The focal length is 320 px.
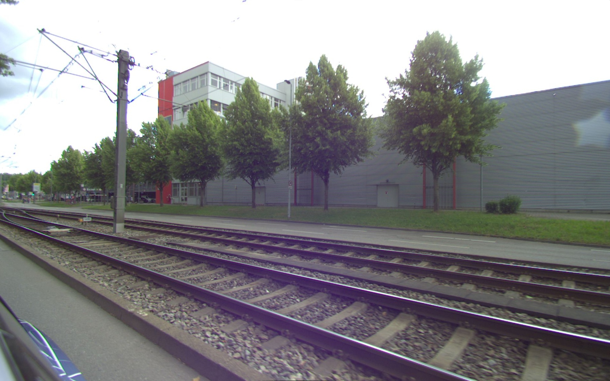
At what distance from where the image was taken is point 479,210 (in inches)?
858

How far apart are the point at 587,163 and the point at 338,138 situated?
1754 cm

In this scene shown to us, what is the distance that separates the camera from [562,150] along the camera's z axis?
912 inches

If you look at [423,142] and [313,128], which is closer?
[423,142]

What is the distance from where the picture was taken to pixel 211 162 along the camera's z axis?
37.6 metres

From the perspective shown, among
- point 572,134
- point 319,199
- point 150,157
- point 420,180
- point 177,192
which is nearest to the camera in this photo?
point 572,134

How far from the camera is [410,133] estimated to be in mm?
20163

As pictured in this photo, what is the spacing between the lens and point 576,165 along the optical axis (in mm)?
22665

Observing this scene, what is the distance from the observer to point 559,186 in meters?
23.2

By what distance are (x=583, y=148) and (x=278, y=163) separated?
934 inches

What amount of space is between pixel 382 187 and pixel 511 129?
11596mm

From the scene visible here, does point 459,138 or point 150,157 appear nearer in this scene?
point 459,138

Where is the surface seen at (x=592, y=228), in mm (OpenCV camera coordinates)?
(12077, 1563, 13110)

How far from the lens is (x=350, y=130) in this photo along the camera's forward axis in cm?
2429

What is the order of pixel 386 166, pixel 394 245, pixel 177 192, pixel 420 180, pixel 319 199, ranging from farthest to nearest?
pixel 177 192
pixel 319 199
pixel 386 166
pixel 420 180
pixel 394 245

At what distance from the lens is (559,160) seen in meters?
23.2

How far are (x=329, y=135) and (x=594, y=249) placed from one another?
651 inches

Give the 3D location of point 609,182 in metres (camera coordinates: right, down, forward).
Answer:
(21.05, -0.44, 21.58)

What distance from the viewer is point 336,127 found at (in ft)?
83.5

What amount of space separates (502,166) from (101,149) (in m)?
60.8

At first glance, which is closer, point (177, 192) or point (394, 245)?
point (394, 245)

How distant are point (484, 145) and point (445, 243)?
1168 centimetres

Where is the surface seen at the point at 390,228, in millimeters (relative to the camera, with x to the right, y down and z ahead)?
(5526, 2296, 19324)
